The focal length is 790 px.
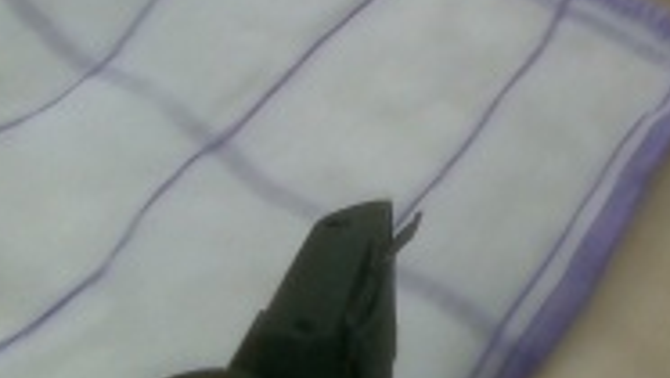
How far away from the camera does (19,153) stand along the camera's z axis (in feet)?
0.64

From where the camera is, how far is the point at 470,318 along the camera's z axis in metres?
0.16

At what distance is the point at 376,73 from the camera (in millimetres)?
196

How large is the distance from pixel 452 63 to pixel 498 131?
2.4cm

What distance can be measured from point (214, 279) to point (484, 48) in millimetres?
87

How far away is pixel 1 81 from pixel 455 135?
0.11 meters

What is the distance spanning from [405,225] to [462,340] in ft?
0.10

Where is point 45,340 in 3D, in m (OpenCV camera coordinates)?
(-0.057, 0.030, 0.168)

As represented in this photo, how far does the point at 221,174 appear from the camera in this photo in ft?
0.61

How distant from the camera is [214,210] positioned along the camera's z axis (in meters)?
0.18

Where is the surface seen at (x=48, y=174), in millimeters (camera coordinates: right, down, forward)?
(-63, -3, 191)

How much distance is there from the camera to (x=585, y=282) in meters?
0.16

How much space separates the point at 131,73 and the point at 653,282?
0.440ft

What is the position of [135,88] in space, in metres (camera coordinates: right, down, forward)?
(-0.047, -0.024, 0.202)

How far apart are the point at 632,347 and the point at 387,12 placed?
107 mm

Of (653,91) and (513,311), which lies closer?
(513,311)

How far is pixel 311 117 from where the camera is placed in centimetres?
19.1

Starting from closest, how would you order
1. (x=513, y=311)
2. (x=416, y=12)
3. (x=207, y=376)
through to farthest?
1. (x=207, y=376)
2. (x=513, y=311)
3. (x=416, y=12)

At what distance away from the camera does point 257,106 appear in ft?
0.64

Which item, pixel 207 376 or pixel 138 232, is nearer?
pixel 207 376

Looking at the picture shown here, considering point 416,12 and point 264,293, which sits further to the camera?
point 416,12

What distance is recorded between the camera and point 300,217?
0.18 meters

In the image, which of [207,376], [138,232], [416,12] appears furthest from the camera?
[416,12]
